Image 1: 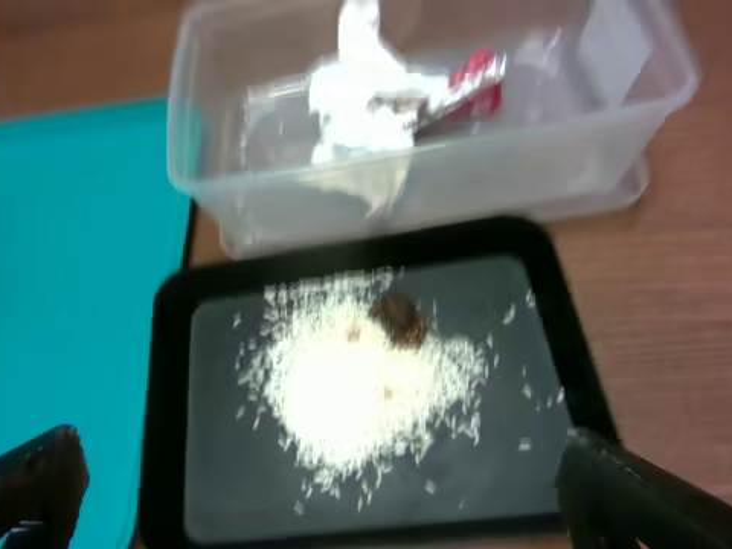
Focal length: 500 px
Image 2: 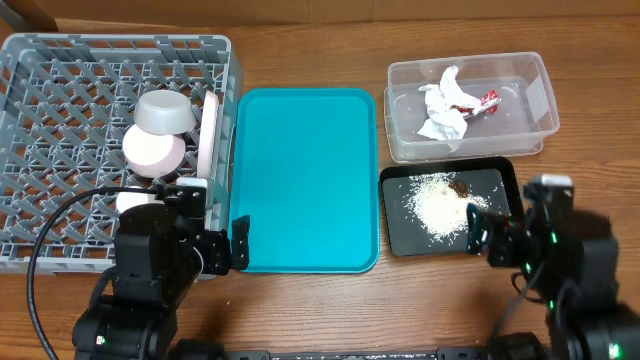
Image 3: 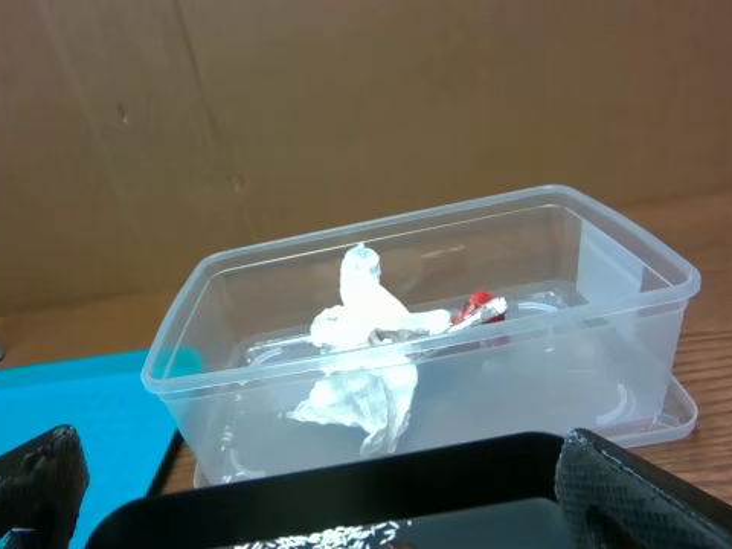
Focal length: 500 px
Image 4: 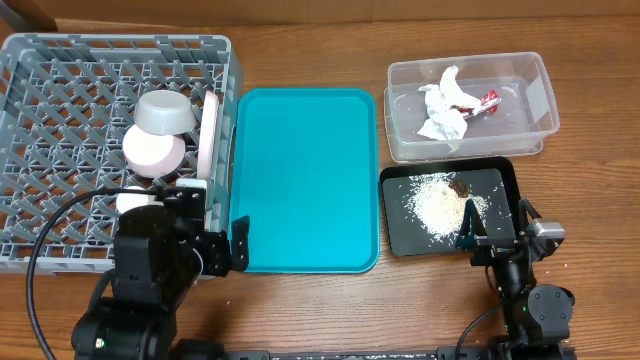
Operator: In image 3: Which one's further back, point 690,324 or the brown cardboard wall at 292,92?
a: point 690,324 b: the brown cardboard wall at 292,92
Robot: b
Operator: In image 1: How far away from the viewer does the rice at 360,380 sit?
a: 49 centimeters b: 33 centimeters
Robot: b
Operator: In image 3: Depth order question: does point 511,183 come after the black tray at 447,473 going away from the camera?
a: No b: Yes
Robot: b
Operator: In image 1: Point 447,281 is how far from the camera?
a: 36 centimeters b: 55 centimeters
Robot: a
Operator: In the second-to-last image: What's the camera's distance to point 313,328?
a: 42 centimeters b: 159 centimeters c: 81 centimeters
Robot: a
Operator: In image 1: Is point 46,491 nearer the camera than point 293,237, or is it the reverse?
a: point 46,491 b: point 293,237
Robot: a
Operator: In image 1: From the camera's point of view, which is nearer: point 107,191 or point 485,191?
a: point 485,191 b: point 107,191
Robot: a
